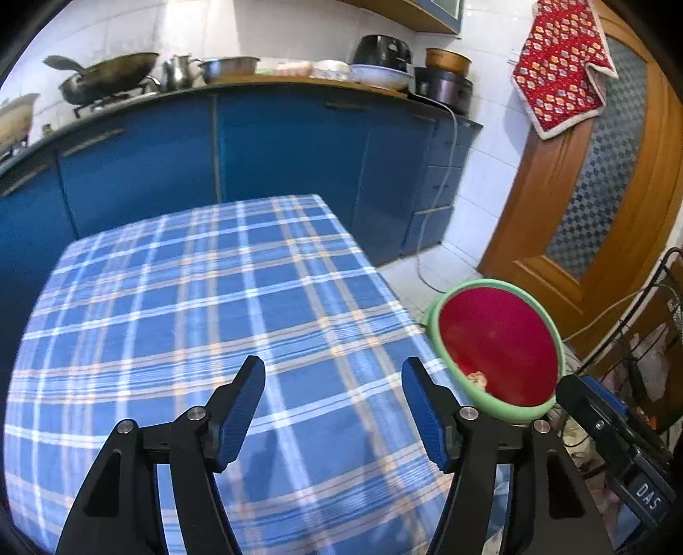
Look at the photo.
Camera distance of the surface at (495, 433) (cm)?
6.2 cm

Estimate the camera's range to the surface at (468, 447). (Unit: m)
0.059 m

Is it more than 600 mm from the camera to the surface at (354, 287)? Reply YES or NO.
NO

